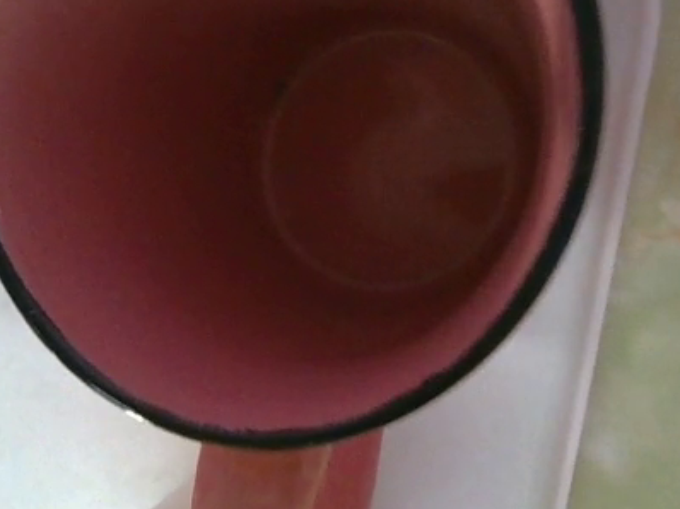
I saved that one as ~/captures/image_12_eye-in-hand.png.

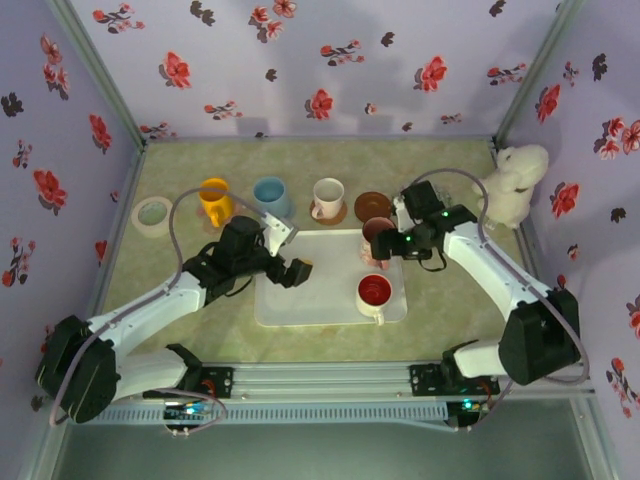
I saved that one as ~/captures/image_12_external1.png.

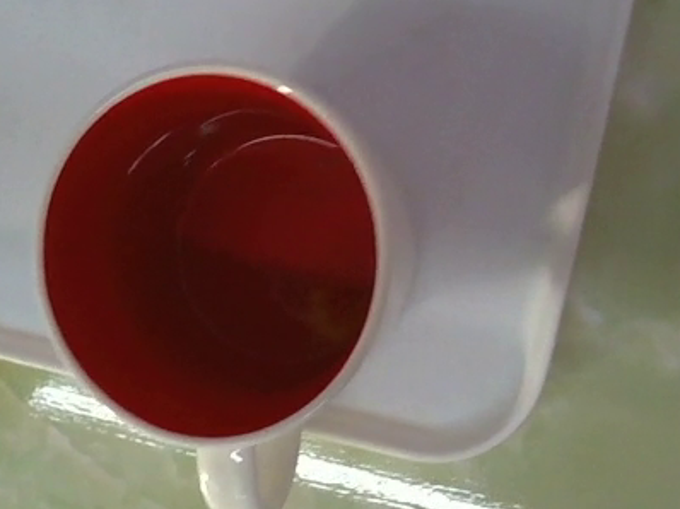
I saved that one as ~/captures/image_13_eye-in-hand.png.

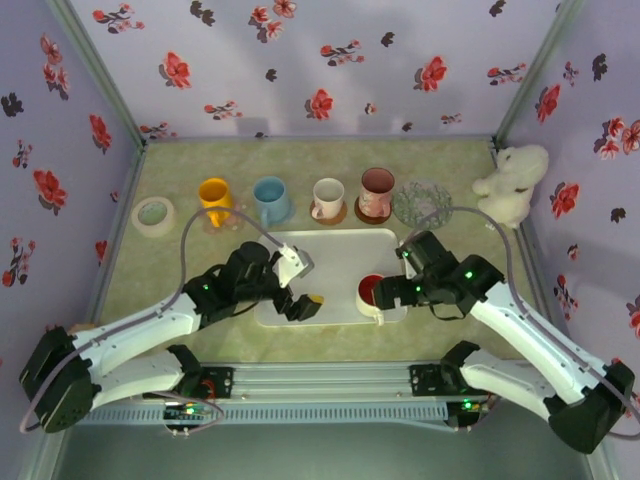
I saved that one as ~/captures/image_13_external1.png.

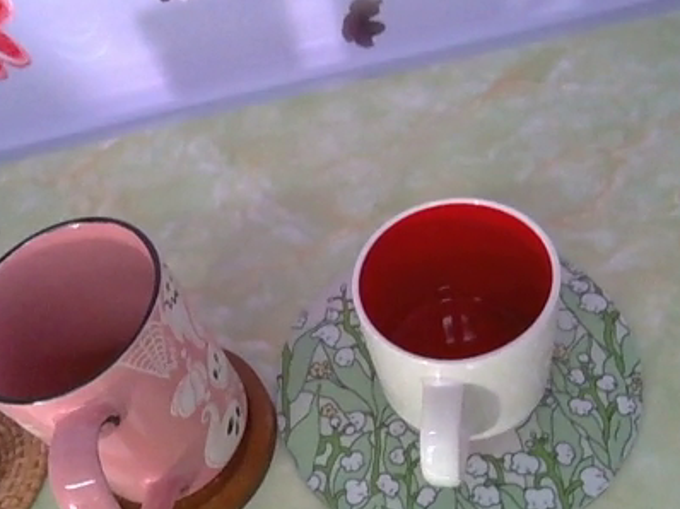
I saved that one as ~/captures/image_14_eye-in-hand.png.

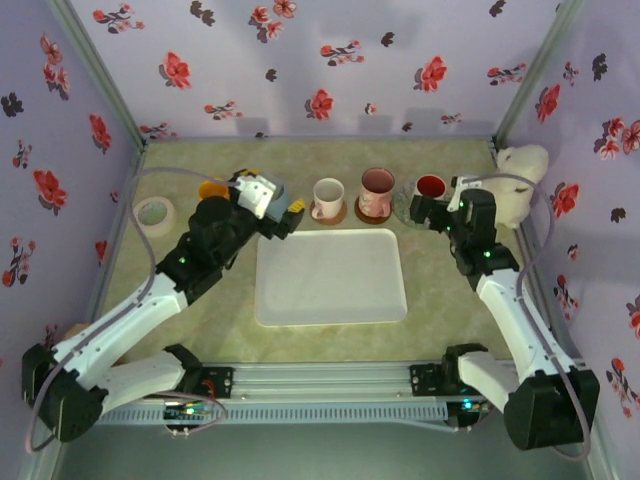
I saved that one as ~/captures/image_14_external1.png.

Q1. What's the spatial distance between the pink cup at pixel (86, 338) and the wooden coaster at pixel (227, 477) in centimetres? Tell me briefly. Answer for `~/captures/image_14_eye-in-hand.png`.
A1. ~9.5 cm

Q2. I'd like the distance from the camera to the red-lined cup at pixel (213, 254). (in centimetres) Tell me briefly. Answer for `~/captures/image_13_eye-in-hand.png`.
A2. Somewhere near 22.0 cm.

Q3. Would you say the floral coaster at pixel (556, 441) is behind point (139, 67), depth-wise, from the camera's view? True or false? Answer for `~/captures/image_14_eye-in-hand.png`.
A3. false

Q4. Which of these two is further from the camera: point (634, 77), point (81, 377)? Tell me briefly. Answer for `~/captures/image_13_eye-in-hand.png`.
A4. Farther: point (634, 77)

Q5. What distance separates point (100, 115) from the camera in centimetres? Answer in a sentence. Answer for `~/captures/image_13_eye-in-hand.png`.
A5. It's roughly 14.7 cm from the lens.

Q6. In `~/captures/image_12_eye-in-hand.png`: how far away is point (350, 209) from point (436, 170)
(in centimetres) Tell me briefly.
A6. 2.6 cm

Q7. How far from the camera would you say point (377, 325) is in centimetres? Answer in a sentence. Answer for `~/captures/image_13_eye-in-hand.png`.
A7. I'd say 13.9 cm.

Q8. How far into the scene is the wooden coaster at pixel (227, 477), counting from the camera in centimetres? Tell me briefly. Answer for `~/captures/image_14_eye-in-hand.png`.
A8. 31.5 cm.

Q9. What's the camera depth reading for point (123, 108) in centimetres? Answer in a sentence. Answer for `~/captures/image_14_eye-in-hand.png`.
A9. It's about 55.1 cm away.

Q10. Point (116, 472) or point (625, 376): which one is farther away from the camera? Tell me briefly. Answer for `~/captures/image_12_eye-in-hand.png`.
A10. point (116, 472)

